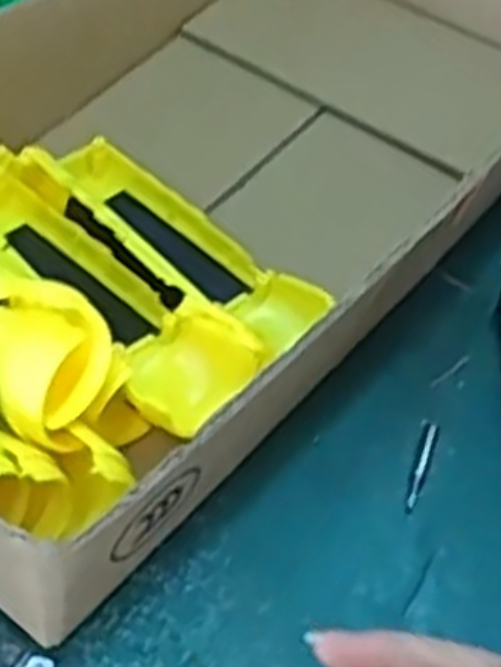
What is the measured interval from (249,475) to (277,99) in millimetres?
240

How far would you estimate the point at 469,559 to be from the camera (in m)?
0.446

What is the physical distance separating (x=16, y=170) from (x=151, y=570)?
0.647ft

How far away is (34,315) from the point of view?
1.322 feet

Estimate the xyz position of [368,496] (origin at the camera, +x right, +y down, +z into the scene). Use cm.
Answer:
(4.9, 6.8, 46.4)

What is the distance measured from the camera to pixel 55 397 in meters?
0.396

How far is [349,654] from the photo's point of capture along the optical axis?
12.47 inches

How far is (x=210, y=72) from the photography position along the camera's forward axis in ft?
2.089

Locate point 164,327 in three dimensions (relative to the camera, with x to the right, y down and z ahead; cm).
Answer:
(-3.5, -0.2, 45.7)

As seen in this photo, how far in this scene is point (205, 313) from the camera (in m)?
0.450

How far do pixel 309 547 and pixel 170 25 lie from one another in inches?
12.55

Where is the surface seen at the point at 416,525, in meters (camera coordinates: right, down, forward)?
(0.067, 0.078, 0.454)

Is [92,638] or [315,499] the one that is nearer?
[92,638]

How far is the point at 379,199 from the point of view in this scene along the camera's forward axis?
1.947ft

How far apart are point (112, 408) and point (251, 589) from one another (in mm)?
90

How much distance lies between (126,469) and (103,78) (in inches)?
10.52

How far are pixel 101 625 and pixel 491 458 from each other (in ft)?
0.585

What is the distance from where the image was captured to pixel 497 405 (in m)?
0.492

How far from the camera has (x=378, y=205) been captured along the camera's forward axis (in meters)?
0.596
